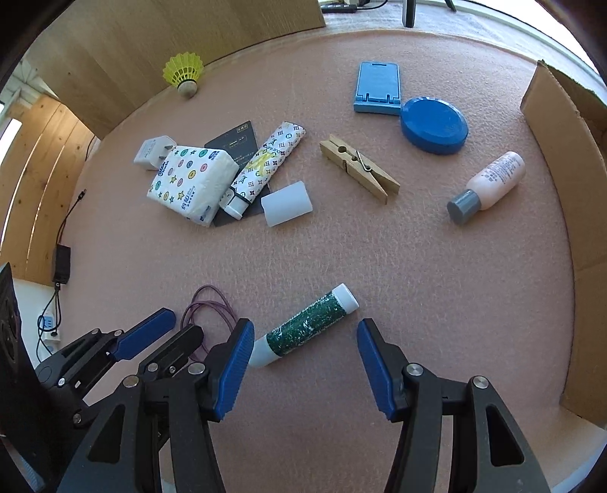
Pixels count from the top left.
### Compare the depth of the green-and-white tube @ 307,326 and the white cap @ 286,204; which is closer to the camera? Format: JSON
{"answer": "green-and-white tube"}

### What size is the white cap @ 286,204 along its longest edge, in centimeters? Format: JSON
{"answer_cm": 3.2}

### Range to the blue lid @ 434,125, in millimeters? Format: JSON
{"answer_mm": 128}

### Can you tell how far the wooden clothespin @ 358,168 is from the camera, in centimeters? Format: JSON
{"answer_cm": 14.1}

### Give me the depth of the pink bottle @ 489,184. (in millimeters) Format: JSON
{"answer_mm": 107}

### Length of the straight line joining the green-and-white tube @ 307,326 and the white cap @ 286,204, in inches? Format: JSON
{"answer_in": 3.1}

